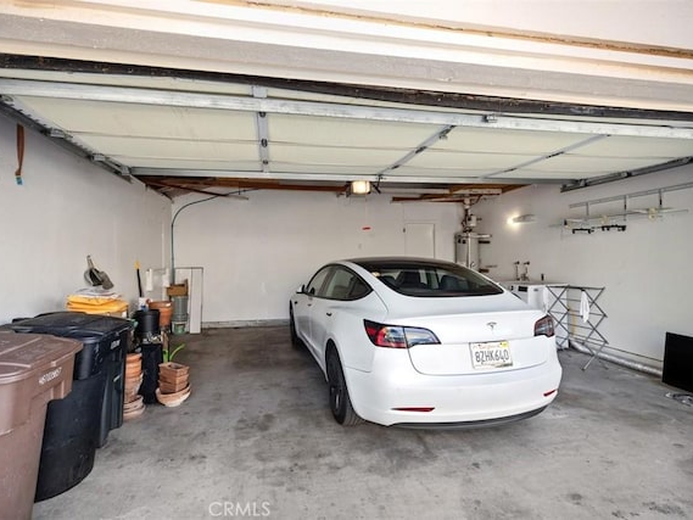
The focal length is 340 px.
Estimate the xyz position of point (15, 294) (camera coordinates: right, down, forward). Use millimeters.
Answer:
(-2424, 250, 2378)

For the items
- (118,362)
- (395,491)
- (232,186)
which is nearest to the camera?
(395,491)

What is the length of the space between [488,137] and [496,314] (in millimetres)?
1486

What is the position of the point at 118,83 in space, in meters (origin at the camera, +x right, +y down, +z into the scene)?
(-1.27, -0.98, 1.83)

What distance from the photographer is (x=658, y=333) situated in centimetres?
403

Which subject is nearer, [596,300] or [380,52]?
[380,52]

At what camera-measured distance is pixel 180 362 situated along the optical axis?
168 inches

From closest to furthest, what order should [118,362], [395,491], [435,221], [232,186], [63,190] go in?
[395,491] < [118,362] < [63,190] < [232,186] < [435,221]

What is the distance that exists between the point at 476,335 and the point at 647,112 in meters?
1.94

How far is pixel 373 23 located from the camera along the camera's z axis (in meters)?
1.34

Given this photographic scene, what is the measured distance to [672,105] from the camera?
216cm

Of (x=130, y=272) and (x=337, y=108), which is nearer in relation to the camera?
(x=337, y=108)

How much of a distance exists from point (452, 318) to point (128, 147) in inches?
120

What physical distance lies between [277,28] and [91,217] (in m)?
3.23

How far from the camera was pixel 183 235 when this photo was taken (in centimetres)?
642

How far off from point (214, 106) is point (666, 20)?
2.27 meters

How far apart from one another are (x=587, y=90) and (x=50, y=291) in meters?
4.10

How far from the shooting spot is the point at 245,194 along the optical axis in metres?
6.61

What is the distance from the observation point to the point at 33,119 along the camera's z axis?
2348 mm

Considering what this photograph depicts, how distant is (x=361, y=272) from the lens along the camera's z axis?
2.98m

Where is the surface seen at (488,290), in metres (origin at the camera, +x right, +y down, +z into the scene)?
(1.13, 0.24, 2.70)

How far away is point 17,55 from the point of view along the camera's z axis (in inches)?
62.4

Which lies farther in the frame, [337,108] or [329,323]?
[329,323]
